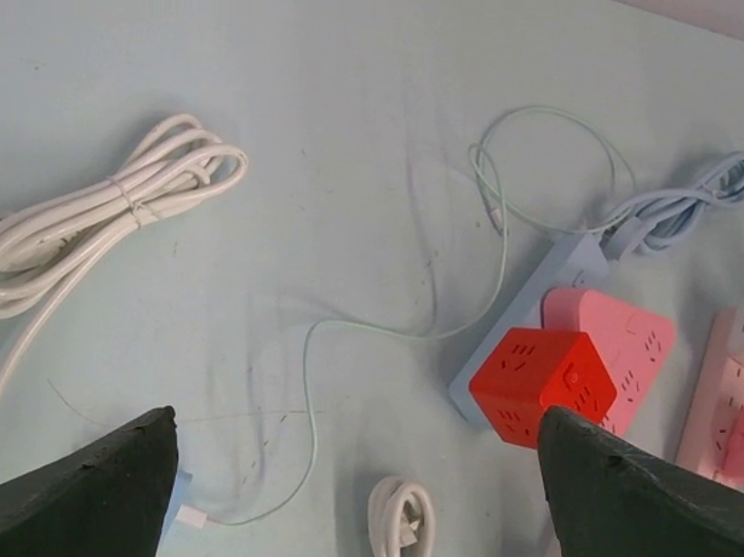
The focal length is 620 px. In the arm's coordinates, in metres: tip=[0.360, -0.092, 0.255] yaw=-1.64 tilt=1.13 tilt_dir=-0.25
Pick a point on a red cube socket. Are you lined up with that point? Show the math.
Red cube socket: at (541, 372)
Where the gripper would land if it went straight down: (216, 459)
Gap right in the image ≈ 0.178 m
Gap up in the image ≈ 0.050 m
Image right, in the arm's axes = (cos(yaw), sin(yaw)) = (cos(-1.64), sin(-1.64)) = (-0.069, -0.998)
Image up, in the arm's axes = (-sin(yaw), cos(yaw)) = (0.998, -0.069)
Move = gap right × image right + gap up × image up = 0.178 × (-0.069, -0.998) + 0.050 × (0.998, -0.069) = (0.038, -0.181) m
Goal = tip + move = (0.360, -0.092) + (0.038, -0.181) = (0.398, -0.273) m
Distance to move = √(0.038² + (-0.181)²) = 0.185 m
Lined up (within 0.02 m)? 0.185 ≥ 0.02, so no
